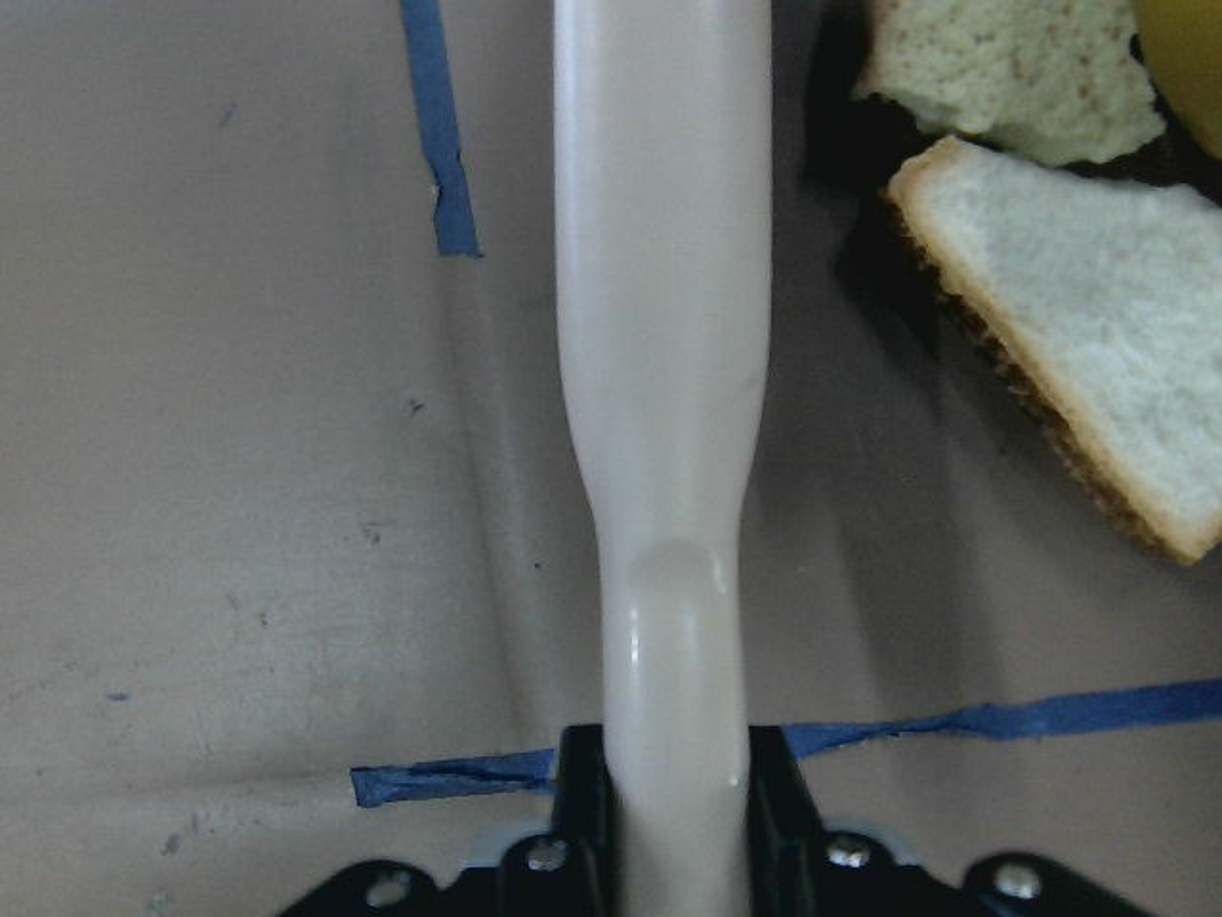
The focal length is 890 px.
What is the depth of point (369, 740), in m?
0.24
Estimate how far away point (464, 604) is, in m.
0.23
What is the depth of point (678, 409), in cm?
13.9
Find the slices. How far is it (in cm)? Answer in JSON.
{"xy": [1089, 365], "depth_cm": 19.3}
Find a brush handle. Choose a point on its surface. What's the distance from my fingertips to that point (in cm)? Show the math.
Where the fingertips would meet: at (684, 779), depth ≈ 16.0 cm
Brush handle: at (667, 383), depth ≈ 13.9 cm
Ahead = object depth - fingertip depth = 13.9 - 16.0 = -2.1 cm
Right of the fingertips ≈ -0.4 cm
Down from the fingertips ≈ -7.0 cm
Distance = sqrt(ahead^2 + right^2 + down^2) = sqrt((-2.1)^2 + (-0.4)^2 + (-7.0)^2) = 7.3 cm
